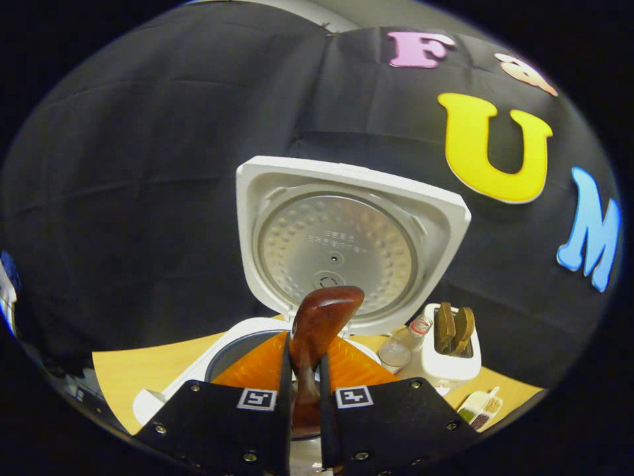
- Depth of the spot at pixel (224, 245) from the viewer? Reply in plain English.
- In camera coordinates, the spot at pixel (224, 245) has a depth of 87.9cm.
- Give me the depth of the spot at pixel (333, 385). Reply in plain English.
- The spot at pixel (333, 385) has a depth from the camera of 7.4cm.
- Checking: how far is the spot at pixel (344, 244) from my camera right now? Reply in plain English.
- The spot at pixel (344, 244) lies at roughly 20.2cm from the camera.
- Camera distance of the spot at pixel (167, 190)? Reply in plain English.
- The distance from the camera to the spot at pixel (167, 190) is 61.0cm.
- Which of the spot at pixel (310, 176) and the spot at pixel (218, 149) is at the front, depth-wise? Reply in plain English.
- Comparing how far the spot at pixel (310, 176) and the spot at pixel (218, 149) are from the camera, the nearer is the spot at pixel (310, 176).
